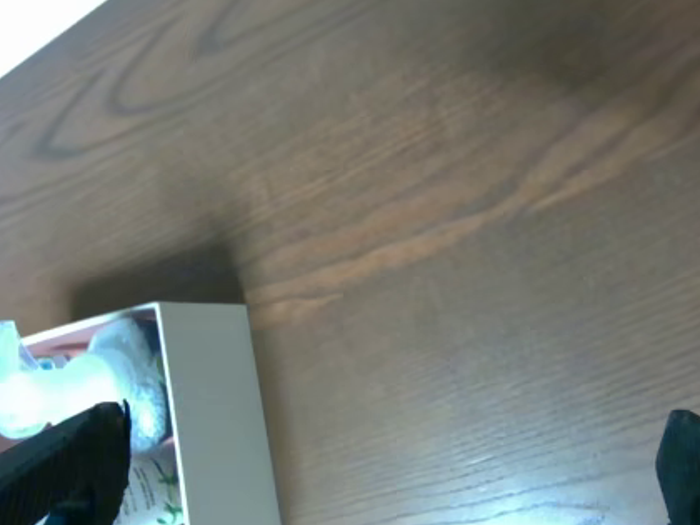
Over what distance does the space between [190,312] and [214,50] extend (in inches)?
8.92

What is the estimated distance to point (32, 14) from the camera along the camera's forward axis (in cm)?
50.6

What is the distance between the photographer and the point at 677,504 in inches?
3.37

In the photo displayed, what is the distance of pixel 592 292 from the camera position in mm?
314

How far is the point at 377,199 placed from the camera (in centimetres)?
37.7

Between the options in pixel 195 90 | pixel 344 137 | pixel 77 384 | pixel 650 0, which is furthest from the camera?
pixel 195 90

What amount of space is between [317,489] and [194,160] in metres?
0.27

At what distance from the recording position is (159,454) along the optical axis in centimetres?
33.0

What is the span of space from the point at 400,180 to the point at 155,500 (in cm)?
24.5

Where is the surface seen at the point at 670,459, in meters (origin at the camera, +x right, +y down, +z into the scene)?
(0.055, 0.034, 0.088)

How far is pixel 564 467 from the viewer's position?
0.31 metres

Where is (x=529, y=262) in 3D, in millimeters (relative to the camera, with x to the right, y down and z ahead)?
(112, 0, 331)

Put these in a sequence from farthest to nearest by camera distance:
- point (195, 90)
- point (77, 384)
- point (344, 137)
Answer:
point (195, 90) → point (344, 137) → point (77, 384)

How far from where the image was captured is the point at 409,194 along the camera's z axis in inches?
14.48

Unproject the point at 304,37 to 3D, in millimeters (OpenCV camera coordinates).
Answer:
(-34, -172, 414)

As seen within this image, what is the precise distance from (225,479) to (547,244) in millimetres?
244

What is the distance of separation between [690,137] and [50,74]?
0.54 meters

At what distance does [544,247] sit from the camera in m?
0.33

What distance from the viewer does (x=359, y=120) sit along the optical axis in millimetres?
388

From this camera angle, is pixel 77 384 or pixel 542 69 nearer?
pixel 77 384

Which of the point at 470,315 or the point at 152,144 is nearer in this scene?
the point at 470,315

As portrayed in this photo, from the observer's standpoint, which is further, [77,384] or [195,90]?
[195,90]

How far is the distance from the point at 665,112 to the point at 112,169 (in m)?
0.43
